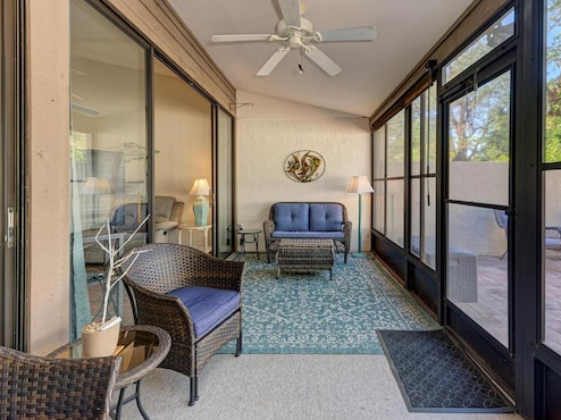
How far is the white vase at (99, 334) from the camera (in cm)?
122.1
